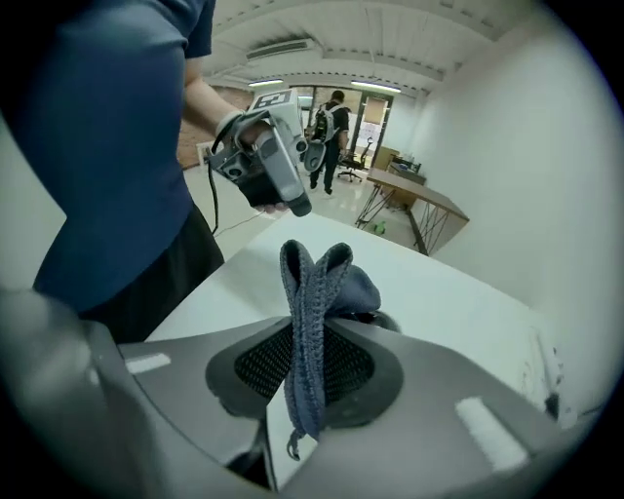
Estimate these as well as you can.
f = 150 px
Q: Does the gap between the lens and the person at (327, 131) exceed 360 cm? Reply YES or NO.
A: NO
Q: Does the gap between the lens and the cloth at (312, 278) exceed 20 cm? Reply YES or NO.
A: NO
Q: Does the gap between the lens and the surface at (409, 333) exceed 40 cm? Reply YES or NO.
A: NO
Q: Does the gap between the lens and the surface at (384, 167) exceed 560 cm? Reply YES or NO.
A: NO
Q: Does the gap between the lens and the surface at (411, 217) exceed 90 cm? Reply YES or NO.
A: YES
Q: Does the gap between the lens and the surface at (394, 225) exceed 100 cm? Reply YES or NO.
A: YES
